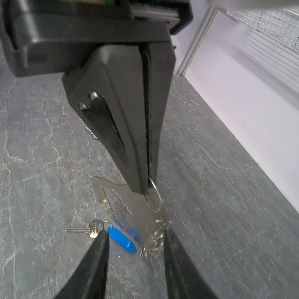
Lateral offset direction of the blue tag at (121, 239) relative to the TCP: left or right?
The answer is left.
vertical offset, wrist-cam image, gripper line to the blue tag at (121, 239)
5.7 inches down.
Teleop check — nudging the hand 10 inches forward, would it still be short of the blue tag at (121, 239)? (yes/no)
No
